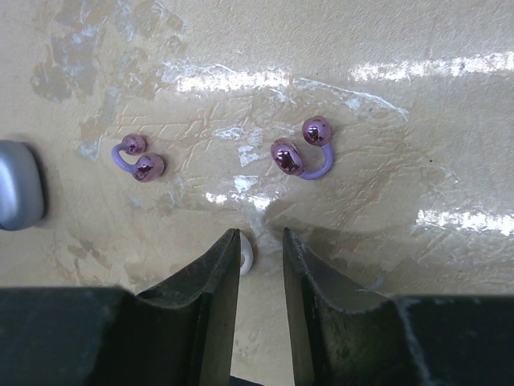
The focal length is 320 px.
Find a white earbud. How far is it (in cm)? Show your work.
Pixel: (247, 256)
Opposite edges: (246, 238), (246, 273)
Size in pixels = 273 − 238 = 35 px
Physical size ≈ 2.0 cm
Distance from the camera = focal length × physical size ÷ size in pixels = 320 × 2.0 ÷ 35 = 18.3 cm
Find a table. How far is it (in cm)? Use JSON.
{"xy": [385, 96], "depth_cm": 13.3}
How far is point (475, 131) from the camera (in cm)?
12.3
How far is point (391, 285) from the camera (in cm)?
14.8
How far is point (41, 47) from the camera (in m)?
0.202
